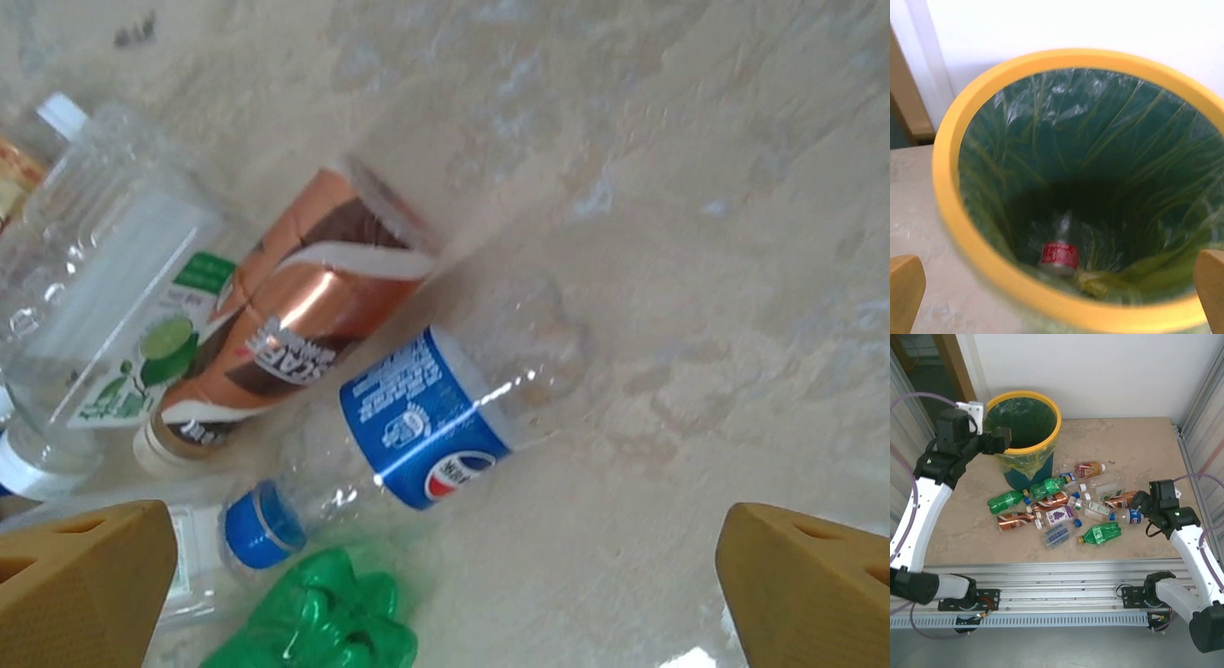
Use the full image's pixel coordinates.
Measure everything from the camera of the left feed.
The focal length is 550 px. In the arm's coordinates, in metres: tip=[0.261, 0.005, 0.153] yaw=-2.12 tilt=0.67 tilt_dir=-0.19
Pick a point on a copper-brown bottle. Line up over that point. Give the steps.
Copper-brown bottle: pixel (299, 327)
Where the gripper would land: (538, 463)
Offset right in the picture ≈ -0.079 m
Offset up in the picture ≈ 0.051 m
Picture right, in the arm's axes = (cos(yaw), sin(yaw)) = (cos(-2.12), sin(-2.12)) = (-0.522, -0.853)
Picture up, in the arm's axes = (-sin(yaw), cos(yaw)) = (0.853, -0.522)
Move = offset right × picture right + offset up × picture up = -0.079 × (-0.522, -0.853) + 0.051 × (0.853, -0.522) = (0.085, 0.041) m
New position = tip + move = (0.261, 0.005) + (0.085, 0.041) = (0.346, 0.046) m
Length of the move = √(0.085² + 0.041²) = 0.094 m
Lined up before moving (within 0.02 m)? 0.094 ≥ 0.02, so no
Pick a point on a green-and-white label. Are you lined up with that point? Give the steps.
Green-and-white label: pixel (104, 313)
Where the gripper would land: (538, 463)
Offset right in the picture ≈ -0.159 m
Offset up in the picture ≈ 0.059 m
Picture right, in the arm's axes = (cos(yaw), sin(yaw)) = (cos(-2.12), sin(-2.12)) = (-0.522, -0.853)
Picture up, in the arm's axes = (-sin(yaw), cos(yaw)) = (0.853, -0.522)
Move = offset right × picture right + offset up × picture up = -0.159 × (-0.522, -0.853) + 0.059 × (0.853, -0.522) = (0.133, 0.105) m
New position = tip + move = (0.261, 0.005) + (0.133, 0.105) = (0.394, 0.110) m
Length of the move = √(0.133² + 0.105²) = 0.169 m
Lined up (within 0.02 m)? 0.169 ≥ 0.02, so no
